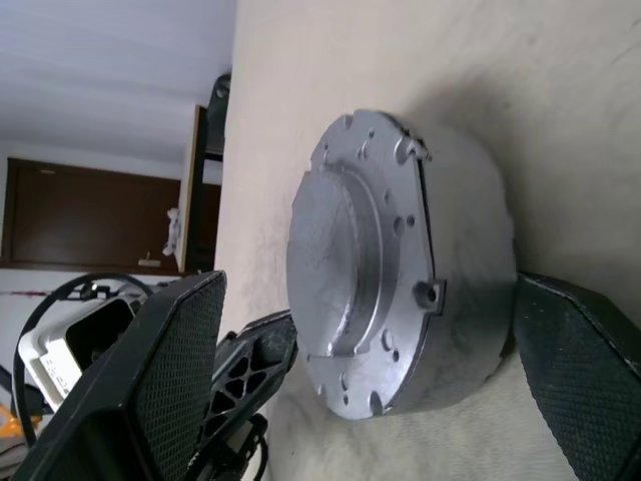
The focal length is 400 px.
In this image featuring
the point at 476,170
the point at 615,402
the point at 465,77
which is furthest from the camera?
the point at 465,77

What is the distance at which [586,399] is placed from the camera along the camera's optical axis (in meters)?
0.067

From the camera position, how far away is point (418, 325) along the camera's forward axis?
0.256ft

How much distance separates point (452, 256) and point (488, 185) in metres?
0.020

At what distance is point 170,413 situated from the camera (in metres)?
0.066

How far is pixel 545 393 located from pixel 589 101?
0.063 meters

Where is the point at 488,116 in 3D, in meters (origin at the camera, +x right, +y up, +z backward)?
(0.049, 0.035, -0.110)

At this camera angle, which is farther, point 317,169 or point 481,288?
point 317,169

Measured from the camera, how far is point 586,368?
0.066 m

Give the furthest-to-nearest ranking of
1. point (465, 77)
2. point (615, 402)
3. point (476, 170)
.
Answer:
point (465, 77) → point (476, 170) → point (615, 402)

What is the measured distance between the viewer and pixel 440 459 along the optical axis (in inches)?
4.45

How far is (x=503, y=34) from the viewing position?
0.108 metres

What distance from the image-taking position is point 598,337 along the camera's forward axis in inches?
2.50

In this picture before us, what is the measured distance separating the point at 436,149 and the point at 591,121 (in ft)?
0.113

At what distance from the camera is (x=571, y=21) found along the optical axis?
9.0cm

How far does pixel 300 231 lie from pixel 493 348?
0.064m

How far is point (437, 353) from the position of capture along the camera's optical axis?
82 millimetres

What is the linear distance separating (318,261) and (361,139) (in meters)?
0.034

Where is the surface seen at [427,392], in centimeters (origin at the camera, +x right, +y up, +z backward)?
(2.5, -3.3, -8.6)

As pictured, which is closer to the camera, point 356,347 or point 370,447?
point 356,347

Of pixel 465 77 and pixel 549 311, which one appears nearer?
pixel 549 311

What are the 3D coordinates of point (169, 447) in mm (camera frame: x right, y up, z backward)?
(-24, -34, -64)

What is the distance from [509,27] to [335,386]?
0.108 meters
